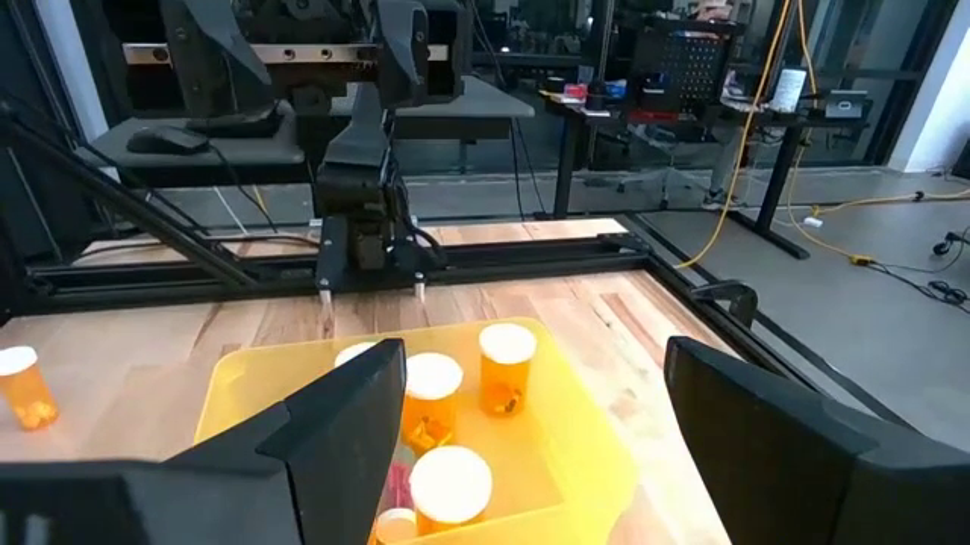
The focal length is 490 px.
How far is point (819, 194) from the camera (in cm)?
360.0
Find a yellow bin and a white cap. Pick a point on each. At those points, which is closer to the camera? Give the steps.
Yellow bin: pixel (553, 453), depth ≈ 36.8 cm
White cap: pixel (449, 474), depth ≈ 26.8 cm
Depths: 26.8 < 36.8
Closer to the camera: white cap
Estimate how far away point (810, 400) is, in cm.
7.2
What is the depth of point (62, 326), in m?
0.47
